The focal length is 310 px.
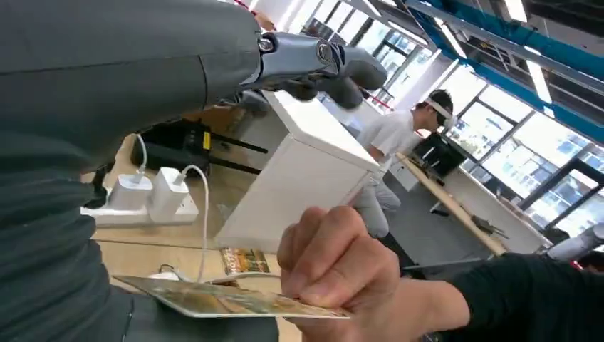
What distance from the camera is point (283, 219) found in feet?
1.768

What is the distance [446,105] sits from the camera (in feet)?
6.631

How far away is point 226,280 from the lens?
0.462m

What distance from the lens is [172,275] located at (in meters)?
0.411

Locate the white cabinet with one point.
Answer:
(299, 179)
